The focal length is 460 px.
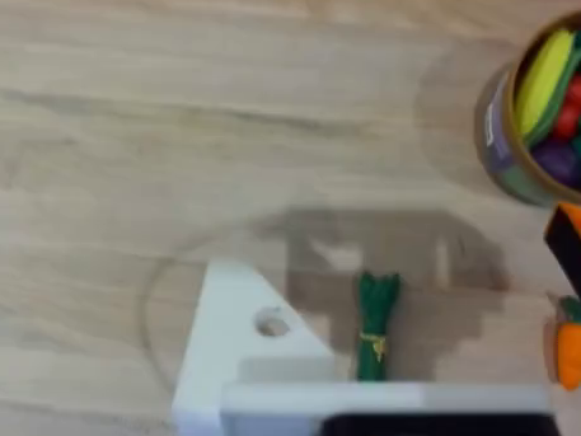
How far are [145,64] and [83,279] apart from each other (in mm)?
214

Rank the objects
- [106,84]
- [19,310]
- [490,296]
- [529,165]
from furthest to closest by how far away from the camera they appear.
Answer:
[106,84], [19,310], [490,296], [529,165]

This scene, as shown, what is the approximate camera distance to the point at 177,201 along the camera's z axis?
1.446 feet

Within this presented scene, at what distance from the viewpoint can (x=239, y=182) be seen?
1.439 ft

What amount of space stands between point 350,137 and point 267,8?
159 mm

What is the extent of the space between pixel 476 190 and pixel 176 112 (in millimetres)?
294

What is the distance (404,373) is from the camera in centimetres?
39.1

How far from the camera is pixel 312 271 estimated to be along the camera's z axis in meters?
0.42

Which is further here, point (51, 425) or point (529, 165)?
point (51, 425)

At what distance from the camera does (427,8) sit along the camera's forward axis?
0.46m

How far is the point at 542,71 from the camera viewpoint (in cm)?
35.0

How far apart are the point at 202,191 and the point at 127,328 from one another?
0.454 ft

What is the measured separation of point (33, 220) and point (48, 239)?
0.02m

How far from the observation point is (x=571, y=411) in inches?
14.58

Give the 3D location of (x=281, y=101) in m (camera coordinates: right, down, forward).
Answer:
(-0.008, -0.113, 0.451)

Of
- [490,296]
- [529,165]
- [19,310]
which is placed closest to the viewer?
[529,165]

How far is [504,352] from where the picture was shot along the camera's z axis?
38.6cm

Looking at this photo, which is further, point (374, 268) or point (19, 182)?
point (19, 182)

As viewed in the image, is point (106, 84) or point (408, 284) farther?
point (106, 84)

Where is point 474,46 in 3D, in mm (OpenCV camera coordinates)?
(181, -169, 443)

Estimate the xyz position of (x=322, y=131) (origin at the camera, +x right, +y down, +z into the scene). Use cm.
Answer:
(3.1, -8.2, 44.1)

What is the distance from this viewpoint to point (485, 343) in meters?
0.39

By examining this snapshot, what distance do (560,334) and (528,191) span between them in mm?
127
